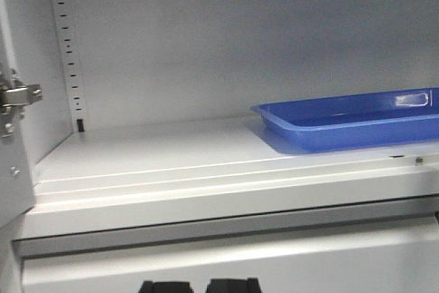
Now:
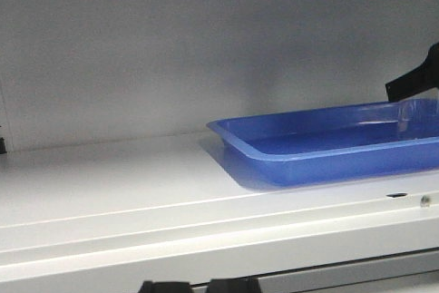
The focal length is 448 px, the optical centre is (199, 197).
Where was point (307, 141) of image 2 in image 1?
[336, 121]
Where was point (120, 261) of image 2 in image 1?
[186, 195]
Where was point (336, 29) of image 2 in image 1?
[368, 26]
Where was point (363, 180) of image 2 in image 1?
[374, 147]
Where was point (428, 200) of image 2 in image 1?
[421, 160]
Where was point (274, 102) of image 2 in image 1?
[311, 90]
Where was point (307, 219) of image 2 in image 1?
[325, 172]
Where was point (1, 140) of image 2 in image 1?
[81, 120]
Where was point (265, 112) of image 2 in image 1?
[303, 99]
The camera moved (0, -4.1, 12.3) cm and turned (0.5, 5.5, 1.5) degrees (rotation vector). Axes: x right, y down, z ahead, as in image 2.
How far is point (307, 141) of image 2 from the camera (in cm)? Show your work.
Same point in image 1: (336, 121)
Lens distortion: small
Corrected for the turn = (336, 121) rotated by (-0.5, -5.5, -1.5) degrees = (288, 124)
Parallax in x = 288 - 307 = -19 px
Pixels from centre = 288 - 199 = 89 px
Depth = (focal length × move right - pixels from centre × move ahead) / parallax = (448 × 0 - 89 × 12.3) / (-19) = (0 - 1094.7) / (-19) = -1094.7 / (-19) = 57.6 cm
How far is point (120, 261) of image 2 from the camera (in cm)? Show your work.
Same point in image 1: (186, 195)
Lens distortion: small
Corrected for the turn = (186, 195) rotated by (-0.5, -5.5, -1.5) degrees = (143, 200)
Parallax in y = 200 - 261 = -61 px
Pixels from centre = 200 - 197 = 3 px
Depth = (focal length × move down - pixels from centre × move ahead) / parallax = (448 × (-4.1) - 3 × 12.3) / (-61) = (-1836.8 - 36.9) / (-61) = -1873.7 / (-61) = 30.7 cm
